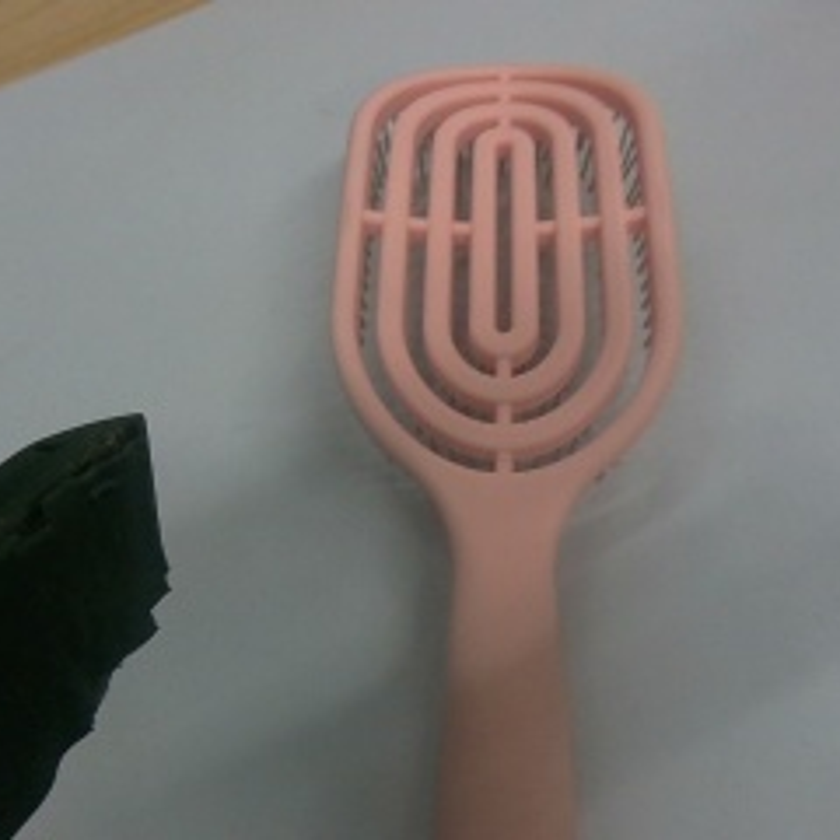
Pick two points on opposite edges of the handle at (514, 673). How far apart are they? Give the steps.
Physical span ≈ 2.1 cm
Endpoints: (449, 673), (565, 673)
Span in pixels = 565 - 449 = 116 px
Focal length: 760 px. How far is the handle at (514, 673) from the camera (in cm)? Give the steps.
Distance from the camera = focal length × physical span / span in pixels = 760 × 2.1 / 116 = 13.8 cm
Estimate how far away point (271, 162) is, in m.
0.221
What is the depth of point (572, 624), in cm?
16.3
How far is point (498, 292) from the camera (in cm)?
16.5
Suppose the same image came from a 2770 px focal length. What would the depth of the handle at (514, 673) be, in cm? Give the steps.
Distance from the camera = focal length × physical span / span in pixels = 2770 × 2.1 / 116 = 50.1 cm
